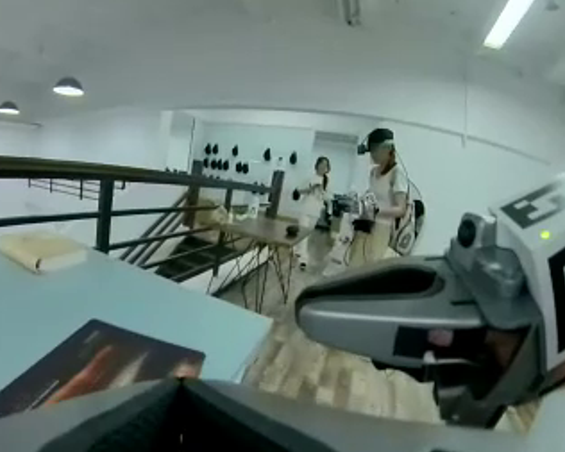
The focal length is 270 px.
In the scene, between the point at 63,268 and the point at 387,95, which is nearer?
the point at 63,268

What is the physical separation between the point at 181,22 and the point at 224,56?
100.6cm

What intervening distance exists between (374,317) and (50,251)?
2.099ft

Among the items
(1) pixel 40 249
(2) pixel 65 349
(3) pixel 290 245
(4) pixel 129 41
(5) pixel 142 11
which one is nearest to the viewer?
(2) pixel 65 349

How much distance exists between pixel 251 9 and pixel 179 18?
3.664 ft

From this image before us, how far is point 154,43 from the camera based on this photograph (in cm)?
379.6

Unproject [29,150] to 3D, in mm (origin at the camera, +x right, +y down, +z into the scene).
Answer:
(-6158, -2150, 4710)

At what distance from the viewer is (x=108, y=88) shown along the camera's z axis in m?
4.101

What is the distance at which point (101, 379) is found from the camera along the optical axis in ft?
0.776

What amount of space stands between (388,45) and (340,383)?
12.256 feet

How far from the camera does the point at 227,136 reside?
19.310 ft

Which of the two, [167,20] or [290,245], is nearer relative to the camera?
[290,245]

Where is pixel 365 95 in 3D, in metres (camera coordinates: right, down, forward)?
(1.115, -1.608, 3.453)

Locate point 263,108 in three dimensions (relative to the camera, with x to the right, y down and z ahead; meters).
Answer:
(-0.193, -1.691, 3.839)

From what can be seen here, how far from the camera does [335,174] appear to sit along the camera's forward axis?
5.520 meters

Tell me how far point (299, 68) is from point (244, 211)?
2.513 meters

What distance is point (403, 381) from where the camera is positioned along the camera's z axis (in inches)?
67.81

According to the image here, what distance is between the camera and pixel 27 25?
7.969 ft

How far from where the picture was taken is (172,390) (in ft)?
0.282

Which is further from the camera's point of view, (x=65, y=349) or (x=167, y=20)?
(x=167, y=20)

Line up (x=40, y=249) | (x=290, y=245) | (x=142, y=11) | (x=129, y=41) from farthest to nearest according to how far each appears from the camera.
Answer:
1. (x=129, y=41)
2. (x=142, y=11)
3. (x=290, y=245)
4. (x=40, y=249)

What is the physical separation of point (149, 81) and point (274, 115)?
2419 millimetres

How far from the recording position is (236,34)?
11.821 feet
